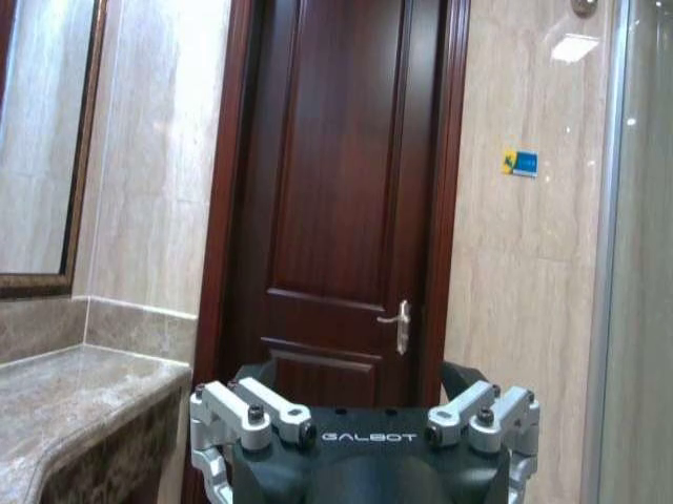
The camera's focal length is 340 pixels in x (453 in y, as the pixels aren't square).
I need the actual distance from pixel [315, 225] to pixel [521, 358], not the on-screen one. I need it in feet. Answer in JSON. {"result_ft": 2.5}
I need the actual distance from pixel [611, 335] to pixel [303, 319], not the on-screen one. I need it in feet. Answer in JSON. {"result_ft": 3.2}
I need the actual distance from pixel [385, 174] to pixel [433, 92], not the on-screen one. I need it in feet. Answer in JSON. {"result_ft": 0.9}
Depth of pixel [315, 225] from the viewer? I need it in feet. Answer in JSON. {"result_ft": 4.0}
